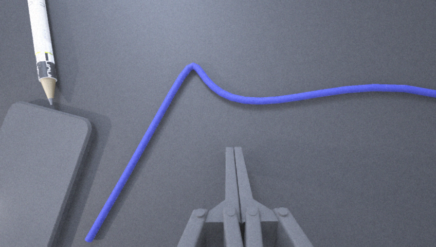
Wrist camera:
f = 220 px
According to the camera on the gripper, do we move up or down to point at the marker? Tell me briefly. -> Move up in the image.
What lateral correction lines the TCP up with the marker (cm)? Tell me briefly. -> I'd say 15.9 cm left.
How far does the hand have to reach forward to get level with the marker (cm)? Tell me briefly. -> Roughly 6.4 cm.
